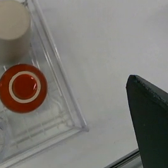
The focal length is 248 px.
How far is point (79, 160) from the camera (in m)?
0.488
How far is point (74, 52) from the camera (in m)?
0.541
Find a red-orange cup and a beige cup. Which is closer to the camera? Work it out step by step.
Red-orange cup: at (23, 88), depth ≈ 39.7 cm
Beige cup: at (6, 29), depth ≈ 33.8 cm
Comparison: 33.8 < 39.7
Closer to the camera: beige cup
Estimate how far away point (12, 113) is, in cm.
47.8
